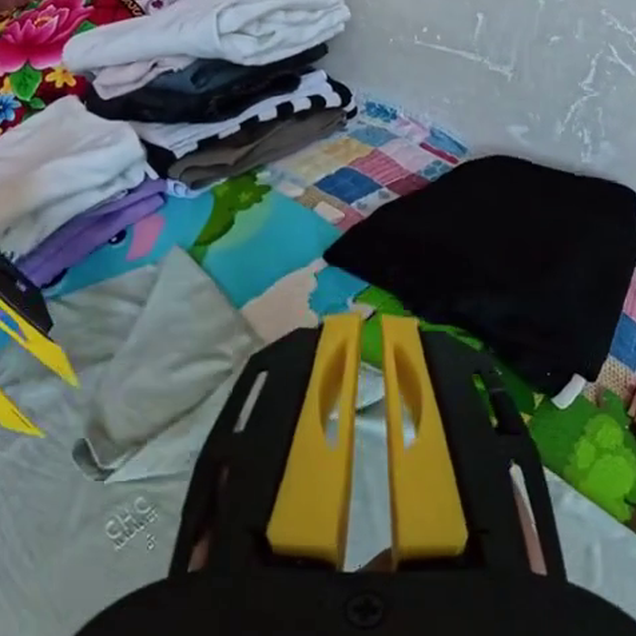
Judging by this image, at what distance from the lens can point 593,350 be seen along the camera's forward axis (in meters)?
0.299

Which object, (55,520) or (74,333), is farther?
(74,333)

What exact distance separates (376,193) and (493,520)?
0.619m

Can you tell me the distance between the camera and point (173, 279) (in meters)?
0.497

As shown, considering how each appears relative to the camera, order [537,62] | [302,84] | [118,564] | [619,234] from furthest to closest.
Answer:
[302,84], [537,62], [619,234], [118,564]

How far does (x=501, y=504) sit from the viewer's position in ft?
0.196

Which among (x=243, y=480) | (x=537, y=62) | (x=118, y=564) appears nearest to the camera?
(x=243, y=480)

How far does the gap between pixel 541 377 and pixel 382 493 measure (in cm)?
20.5

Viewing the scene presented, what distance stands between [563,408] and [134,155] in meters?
0.656

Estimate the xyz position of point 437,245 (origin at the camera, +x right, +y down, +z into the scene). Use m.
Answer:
(0.136, -0.084, 0.411)

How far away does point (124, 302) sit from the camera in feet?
1.589

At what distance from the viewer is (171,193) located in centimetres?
60.8

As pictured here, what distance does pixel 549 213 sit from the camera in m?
0.441

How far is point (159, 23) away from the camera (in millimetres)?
460

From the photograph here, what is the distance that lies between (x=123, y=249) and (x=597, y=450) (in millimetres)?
704

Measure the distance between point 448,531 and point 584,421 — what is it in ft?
1.316

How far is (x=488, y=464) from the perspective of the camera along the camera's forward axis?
6.7cm

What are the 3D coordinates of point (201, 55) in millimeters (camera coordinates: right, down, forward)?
(-173, -362, 443)

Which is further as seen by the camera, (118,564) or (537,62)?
(537,62)

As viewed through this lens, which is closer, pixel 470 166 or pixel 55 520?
pixel 55 520

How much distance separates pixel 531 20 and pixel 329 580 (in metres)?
0.748

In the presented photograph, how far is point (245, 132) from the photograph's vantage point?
0.629 meters

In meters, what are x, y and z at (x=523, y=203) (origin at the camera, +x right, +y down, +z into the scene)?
(0.289, -0.165, 0.470)
